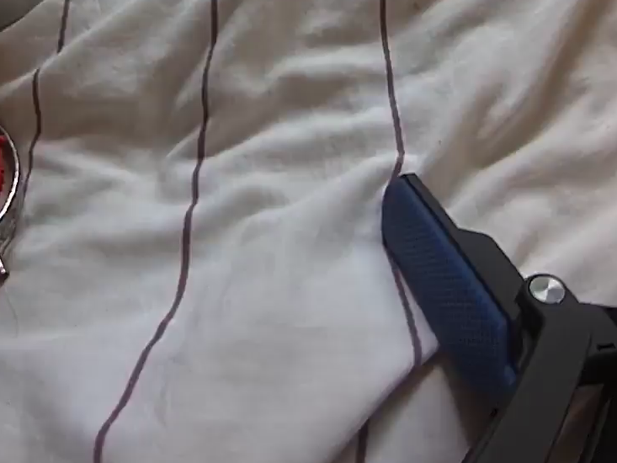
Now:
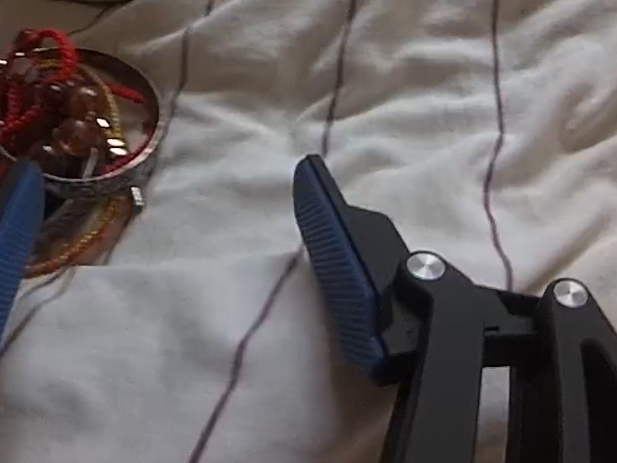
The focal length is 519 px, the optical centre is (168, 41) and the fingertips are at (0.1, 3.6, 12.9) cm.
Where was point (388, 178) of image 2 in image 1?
[272, 220]
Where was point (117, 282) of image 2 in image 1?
out of view
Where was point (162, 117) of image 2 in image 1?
[19, 172]
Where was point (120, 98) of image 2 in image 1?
out of view
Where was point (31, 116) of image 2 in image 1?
out of view
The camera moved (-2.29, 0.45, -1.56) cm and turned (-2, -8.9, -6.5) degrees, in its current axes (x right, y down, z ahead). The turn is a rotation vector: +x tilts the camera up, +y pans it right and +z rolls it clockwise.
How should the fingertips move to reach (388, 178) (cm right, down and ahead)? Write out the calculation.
In image 1: (272, 220)
Lens distortion: too large to triangulate
Estimated depth ≈ 12.9 cm
Right of the camera ≈ 6.0 cm
Down from the camera ≈ 3.7 cm
From the fingertips = (right, down, depth) - fingertips = (6.0, 3.7, 12.9) - (0.1, 3.6, 12.9) = (5.9, 0.1, 0.0) cm
Is that point where the fingertips would close? no
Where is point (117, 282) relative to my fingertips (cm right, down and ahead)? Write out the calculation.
In image 1: out of view, so can't triangulate
Estimated depth ≈ 11.8 cm
Right of the camera ≈ -1.3 cm
Down from the camera ≈ 5.9 cm
From the fingertips = (right, down, depth) - fingertips = (-1.3, 5.9, 11.8) - (0.1, 3.6, 12.9) = (-1.4, 2.3, -1.1) cm
Is that point where the fingertips would close? no
